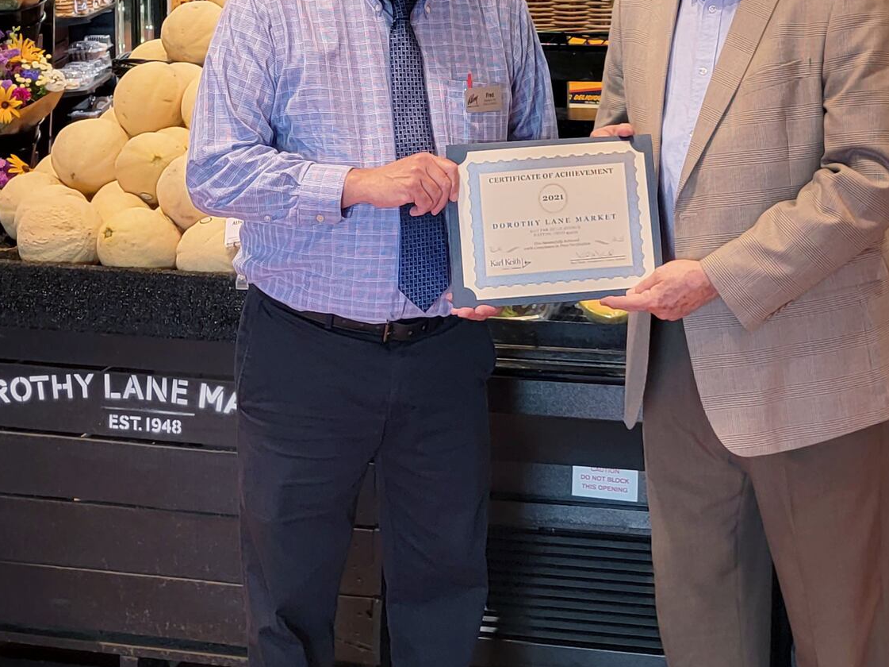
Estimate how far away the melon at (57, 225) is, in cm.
299.6
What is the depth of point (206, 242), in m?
2.92
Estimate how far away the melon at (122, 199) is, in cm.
308.2
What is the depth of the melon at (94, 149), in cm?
317.0
